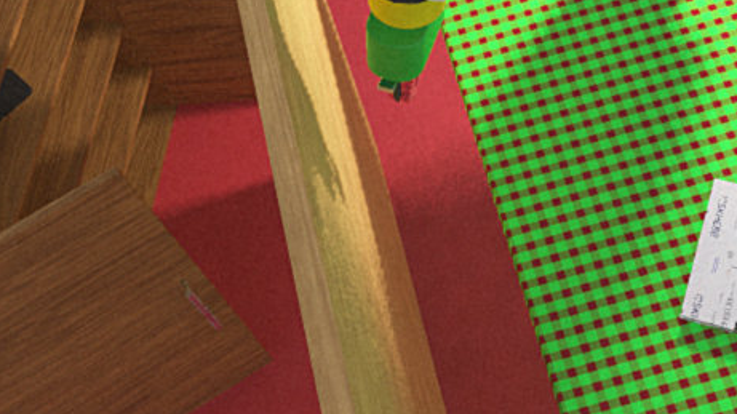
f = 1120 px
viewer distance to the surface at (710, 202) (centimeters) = 121
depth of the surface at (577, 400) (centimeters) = 116
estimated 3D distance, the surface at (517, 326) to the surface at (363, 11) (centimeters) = 82
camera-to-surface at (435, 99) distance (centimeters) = 238
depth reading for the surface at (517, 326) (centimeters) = 214
